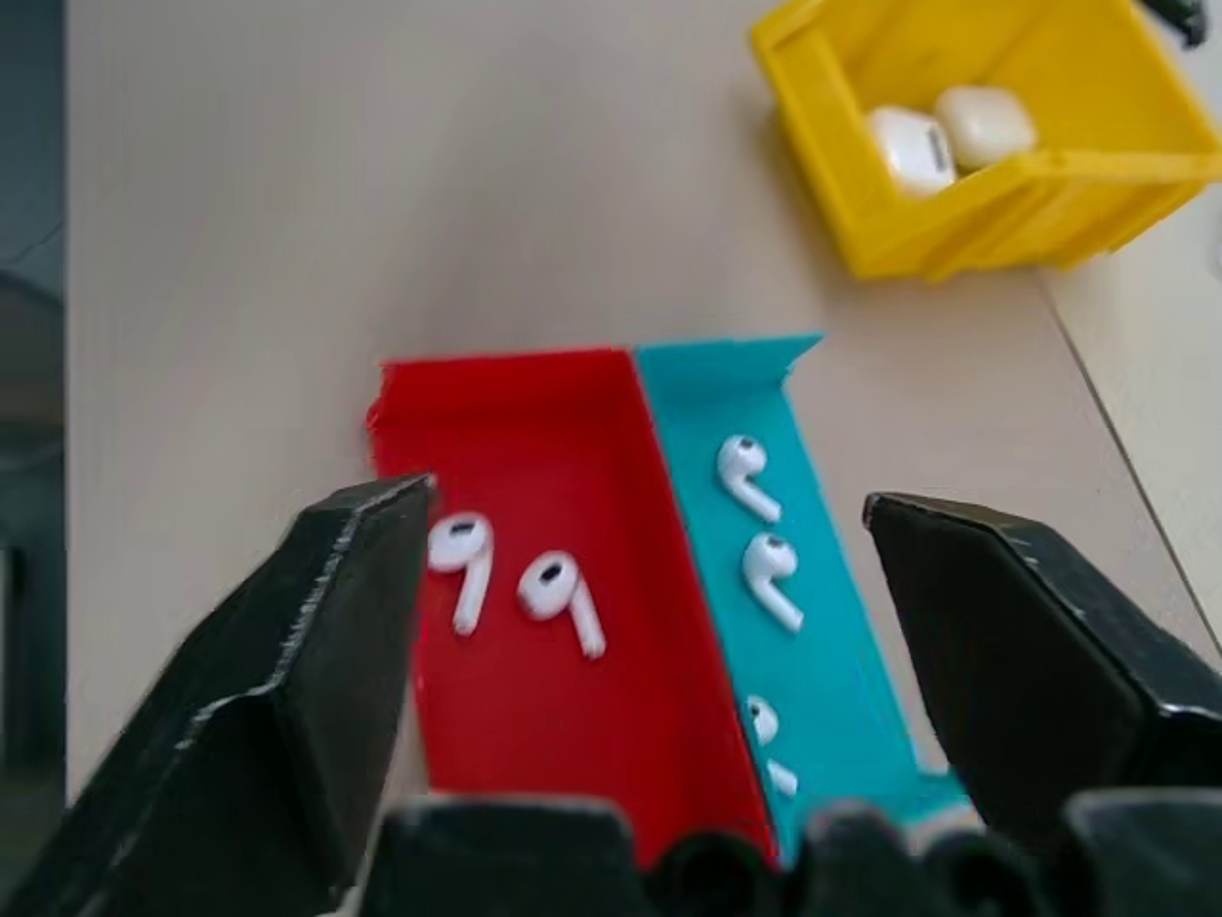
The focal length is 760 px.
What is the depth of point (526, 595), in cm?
21.2
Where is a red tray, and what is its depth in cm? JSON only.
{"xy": [461, 554], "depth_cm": 20.5}
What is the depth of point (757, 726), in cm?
21.7
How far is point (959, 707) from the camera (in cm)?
8.2
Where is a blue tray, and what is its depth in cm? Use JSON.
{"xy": [841, 698], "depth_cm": 23.8}
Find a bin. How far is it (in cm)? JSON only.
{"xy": [993, 213], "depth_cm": 27.7}
